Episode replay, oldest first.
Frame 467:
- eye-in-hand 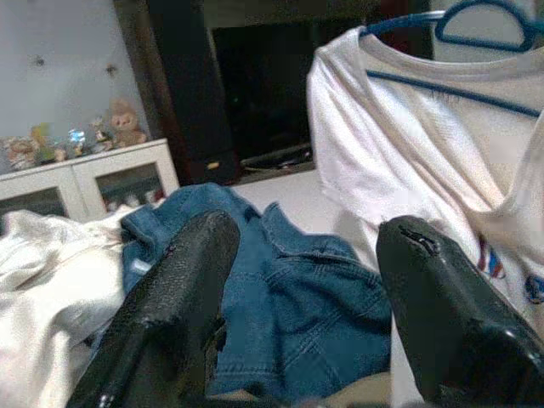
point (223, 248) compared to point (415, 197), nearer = point (223, 248)
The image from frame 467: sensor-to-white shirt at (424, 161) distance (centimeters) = 34.5
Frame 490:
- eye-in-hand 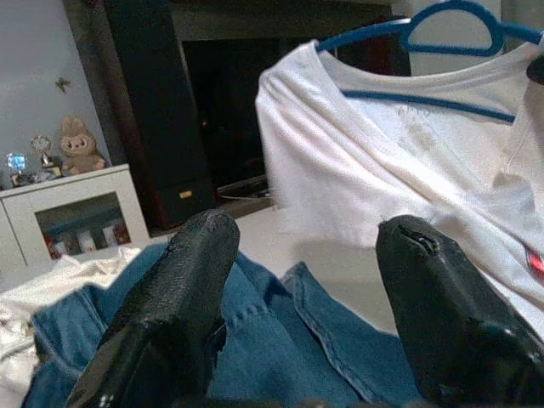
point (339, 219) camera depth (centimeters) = 27.0
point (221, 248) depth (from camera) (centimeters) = 8.7
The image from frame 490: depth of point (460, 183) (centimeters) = 30.4
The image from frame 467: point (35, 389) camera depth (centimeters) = 28.2
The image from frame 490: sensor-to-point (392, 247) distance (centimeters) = 9.1
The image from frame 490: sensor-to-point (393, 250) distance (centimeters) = 9.0
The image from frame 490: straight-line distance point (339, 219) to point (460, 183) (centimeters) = 12.1
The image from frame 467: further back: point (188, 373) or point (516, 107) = point (516, 107)
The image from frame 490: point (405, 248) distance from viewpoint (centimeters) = 8.3
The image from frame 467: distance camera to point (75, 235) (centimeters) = 60.0
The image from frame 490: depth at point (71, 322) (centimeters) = 21.2
